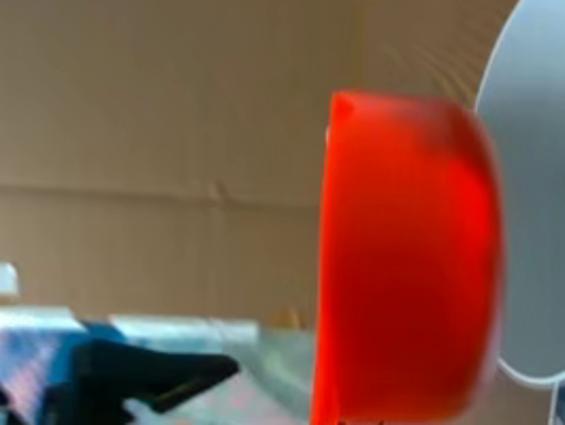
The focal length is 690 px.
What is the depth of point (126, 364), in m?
0.359
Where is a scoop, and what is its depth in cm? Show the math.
Pixel: (408, 287)
Endpoints: (321, 290), (498, 299)
Span in the image = sqrt((498 - 321)^2 + (299 - 290)^2) = 177 px
Real span: about 2.5 cm
Distance from the camera = focal length * real span / span in the image = 690 * 2.5 / 177 = 9.7 cm
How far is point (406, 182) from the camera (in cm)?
9.7
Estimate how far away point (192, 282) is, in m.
1.064
